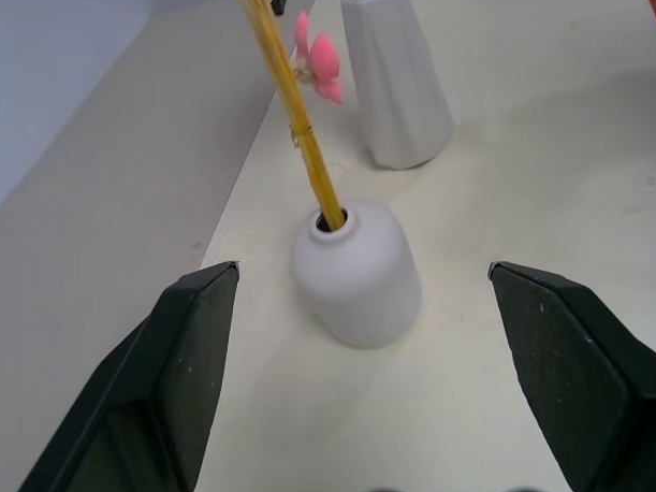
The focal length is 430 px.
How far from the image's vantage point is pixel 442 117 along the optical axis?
0.350 metres

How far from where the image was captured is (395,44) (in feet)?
0.969

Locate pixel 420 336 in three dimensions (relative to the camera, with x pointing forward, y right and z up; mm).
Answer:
(273, 60, -59)

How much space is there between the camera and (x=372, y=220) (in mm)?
231

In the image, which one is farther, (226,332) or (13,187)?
(13,187)

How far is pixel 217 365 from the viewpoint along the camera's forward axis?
0.085m

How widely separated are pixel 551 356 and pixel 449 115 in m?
0.317

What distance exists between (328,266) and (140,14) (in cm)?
82.7

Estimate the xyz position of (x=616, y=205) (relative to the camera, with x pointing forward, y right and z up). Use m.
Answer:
(0.281, 0.193, 0.027)

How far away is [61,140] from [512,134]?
0.630 m

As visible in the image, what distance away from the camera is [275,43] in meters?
0.193

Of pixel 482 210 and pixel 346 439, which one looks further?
pixel 482 210

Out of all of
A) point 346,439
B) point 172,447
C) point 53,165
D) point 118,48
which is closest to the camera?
point 172,447

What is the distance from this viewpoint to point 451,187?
33.7 cm

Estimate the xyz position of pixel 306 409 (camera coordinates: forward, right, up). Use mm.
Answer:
(268, -14, -104)

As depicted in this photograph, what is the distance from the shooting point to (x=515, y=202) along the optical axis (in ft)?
1.011

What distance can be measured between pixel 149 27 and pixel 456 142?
27.89 inches

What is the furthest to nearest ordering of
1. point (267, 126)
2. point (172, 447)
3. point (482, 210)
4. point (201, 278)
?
point (267, 126) > point (482, 210) > point (201, 278) > point (172, 447)

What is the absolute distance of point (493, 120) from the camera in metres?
0.363

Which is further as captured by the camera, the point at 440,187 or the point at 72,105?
the point at 72,105

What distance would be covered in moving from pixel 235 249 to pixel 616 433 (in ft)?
1.111

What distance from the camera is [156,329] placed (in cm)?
6.8
